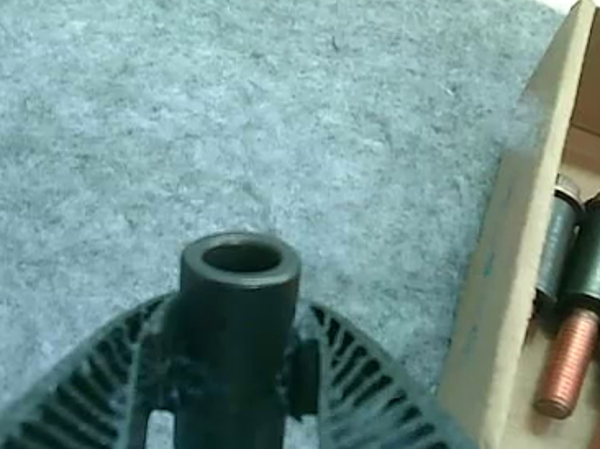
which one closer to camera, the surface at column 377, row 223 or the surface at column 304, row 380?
The nearer one is the surface at column 304, row 380.
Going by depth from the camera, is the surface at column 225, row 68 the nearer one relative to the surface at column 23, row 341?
no
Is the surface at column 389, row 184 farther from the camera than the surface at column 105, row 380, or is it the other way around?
The surface at column 389, row 184.
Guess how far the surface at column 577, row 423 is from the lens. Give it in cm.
Close to 20.4 centimetres.
